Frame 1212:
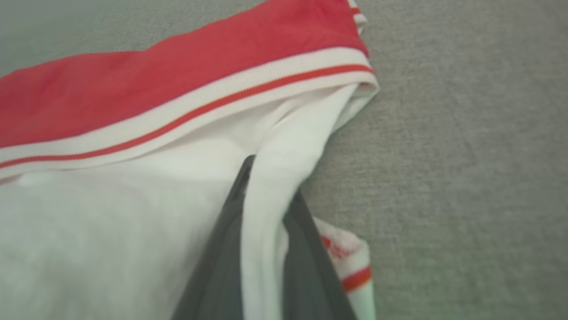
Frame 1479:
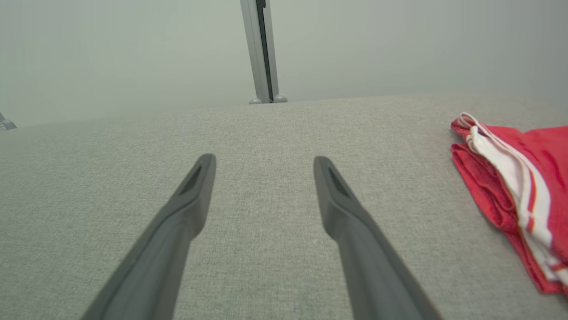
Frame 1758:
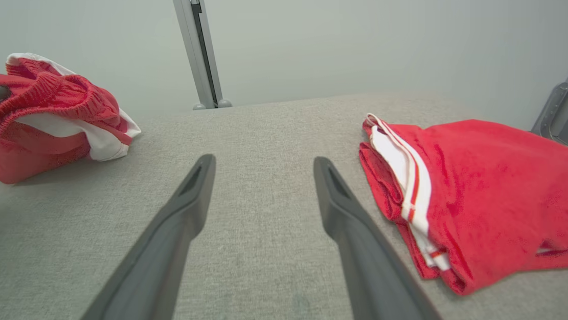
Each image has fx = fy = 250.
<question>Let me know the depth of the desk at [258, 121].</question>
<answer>34.2 cm</answer>
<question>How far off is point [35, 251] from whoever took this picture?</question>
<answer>18.4 cm</answer>
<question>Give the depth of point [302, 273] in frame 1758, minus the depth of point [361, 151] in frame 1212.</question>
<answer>7.9 cm</answer>
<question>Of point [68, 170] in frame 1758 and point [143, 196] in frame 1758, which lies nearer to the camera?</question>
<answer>point [143, 196] in frame 1758</answer>
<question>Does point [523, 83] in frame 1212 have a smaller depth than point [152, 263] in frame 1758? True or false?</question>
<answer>false</answer>
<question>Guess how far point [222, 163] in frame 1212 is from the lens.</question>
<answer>9.8 cm</answer>
